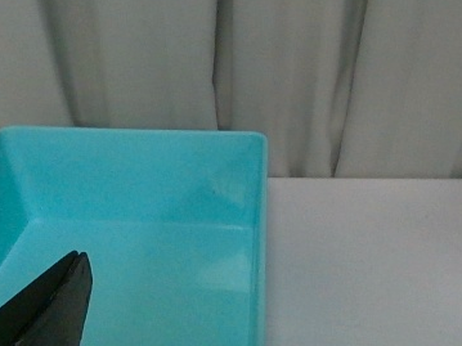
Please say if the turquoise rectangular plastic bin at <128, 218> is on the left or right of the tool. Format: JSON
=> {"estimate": "left"}
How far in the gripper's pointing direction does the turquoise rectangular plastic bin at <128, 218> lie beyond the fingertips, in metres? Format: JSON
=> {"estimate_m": 0.317}
